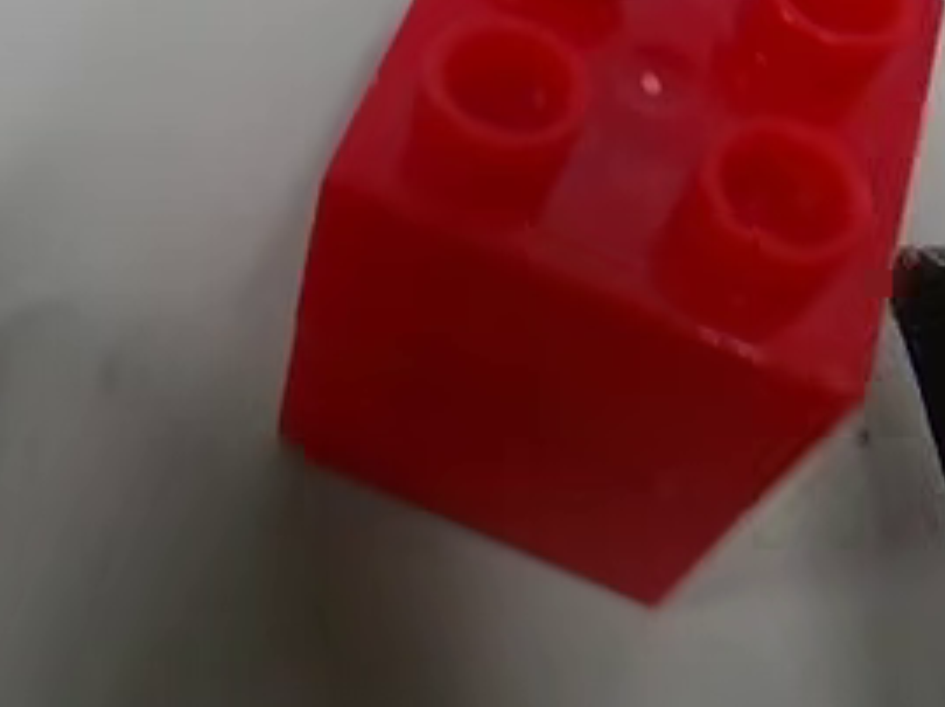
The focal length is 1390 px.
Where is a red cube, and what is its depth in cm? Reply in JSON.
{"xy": [621, 176], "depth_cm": 8.0}
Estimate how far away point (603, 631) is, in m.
0.097
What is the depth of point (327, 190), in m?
0.079
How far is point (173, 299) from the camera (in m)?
0.109
